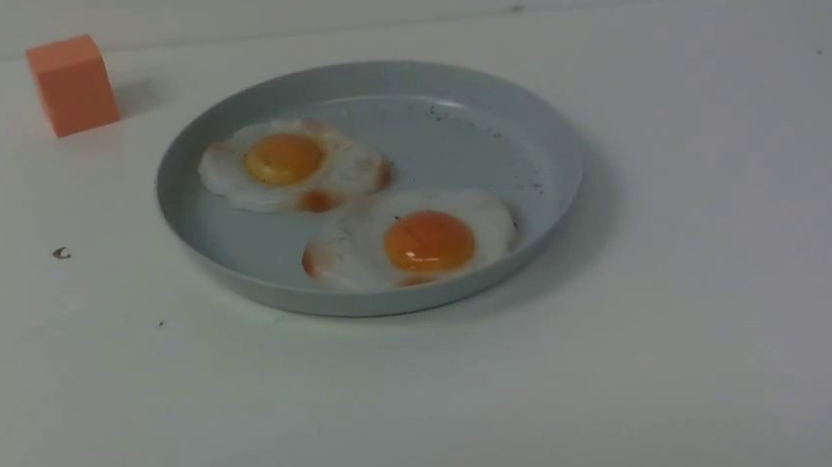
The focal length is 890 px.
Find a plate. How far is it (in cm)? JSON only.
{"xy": [464, 130], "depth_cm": 43.8}
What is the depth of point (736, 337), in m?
0.326
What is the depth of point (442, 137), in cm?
43.7
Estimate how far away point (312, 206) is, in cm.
40.3
